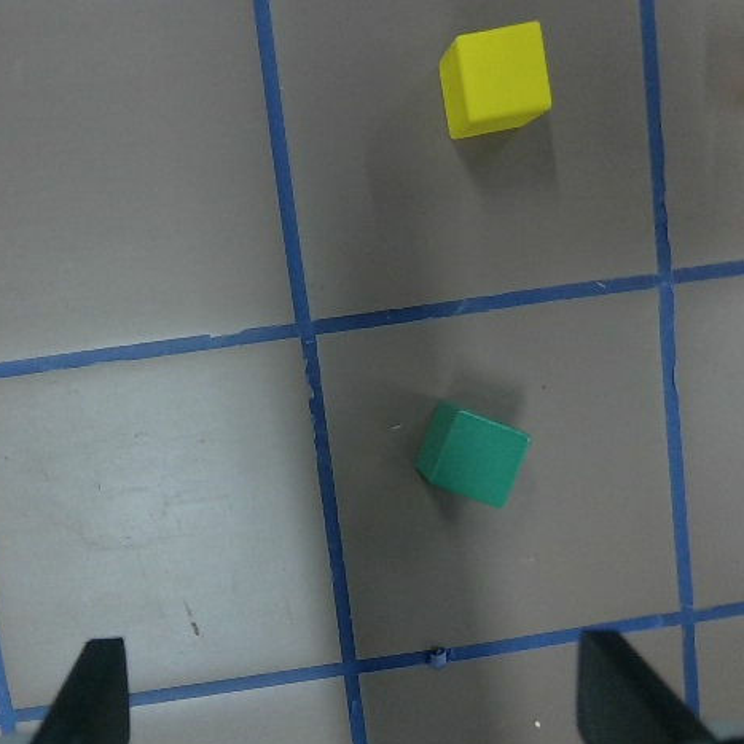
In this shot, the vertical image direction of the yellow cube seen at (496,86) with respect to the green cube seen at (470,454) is up.
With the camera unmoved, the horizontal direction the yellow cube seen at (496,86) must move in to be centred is left.
